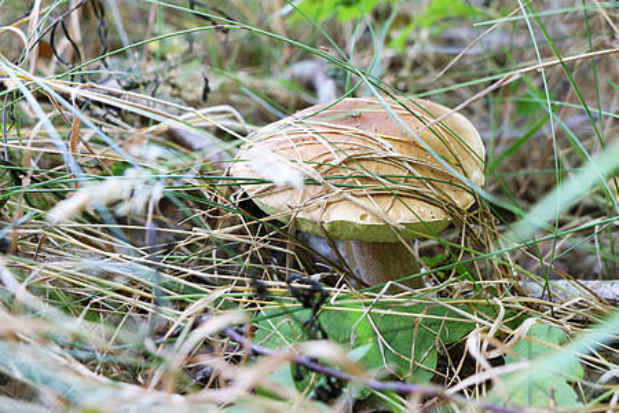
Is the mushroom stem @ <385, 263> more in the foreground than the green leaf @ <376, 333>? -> No
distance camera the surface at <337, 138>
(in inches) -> 11.7in
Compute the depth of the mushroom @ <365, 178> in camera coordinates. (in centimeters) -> 28.4cm
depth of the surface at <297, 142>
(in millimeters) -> 298mm
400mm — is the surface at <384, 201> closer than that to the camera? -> Yes
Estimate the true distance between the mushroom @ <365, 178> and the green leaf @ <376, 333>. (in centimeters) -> 6.8cm
